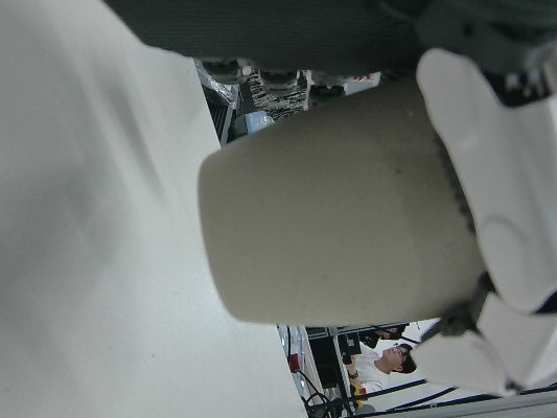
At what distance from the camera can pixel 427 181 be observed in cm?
10.5

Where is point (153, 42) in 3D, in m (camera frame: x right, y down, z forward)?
(-0.023, -0.030, 0.086)

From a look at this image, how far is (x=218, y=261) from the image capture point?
0.414 feet

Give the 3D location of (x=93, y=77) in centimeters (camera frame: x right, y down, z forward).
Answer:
(-9.4, -6.7, 24.4)

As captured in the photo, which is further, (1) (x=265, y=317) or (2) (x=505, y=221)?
(1) (x=265, y=317)

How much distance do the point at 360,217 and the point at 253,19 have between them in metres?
0.050

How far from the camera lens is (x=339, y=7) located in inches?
3.03

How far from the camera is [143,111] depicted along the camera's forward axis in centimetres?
30.2

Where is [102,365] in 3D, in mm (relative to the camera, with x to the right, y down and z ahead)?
(-74, 66, 205)

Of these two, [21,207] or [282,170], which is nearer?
[282,170]

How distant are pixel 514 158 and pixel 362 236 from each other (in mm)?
42

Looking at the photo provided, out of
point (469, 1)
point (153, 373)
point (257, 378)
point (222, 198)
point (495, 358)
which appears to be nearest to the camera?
point (469, 1)

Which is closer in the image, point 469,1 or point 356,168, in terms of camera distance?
point 469,1

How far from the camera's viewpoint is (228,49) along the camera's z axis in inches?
3.42

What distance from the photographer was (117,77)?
272 mm

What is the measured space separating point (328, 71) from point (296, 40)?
0.012 m

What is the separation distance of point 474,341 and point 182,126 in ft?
1.017

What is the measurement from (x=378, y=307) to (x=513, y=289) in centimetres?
3.9

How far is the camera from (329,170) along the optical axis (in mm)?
112

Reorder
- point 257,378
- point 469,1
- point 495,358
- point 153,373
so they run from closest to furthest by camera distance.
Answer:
1. point 469,1
2. point 495,358
3. point 153,373
4. point 257,378

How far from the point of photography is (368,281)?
0.369 ft

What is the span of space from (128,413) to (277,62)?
187mm

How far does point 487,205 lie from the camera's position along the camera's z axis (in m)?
0.082
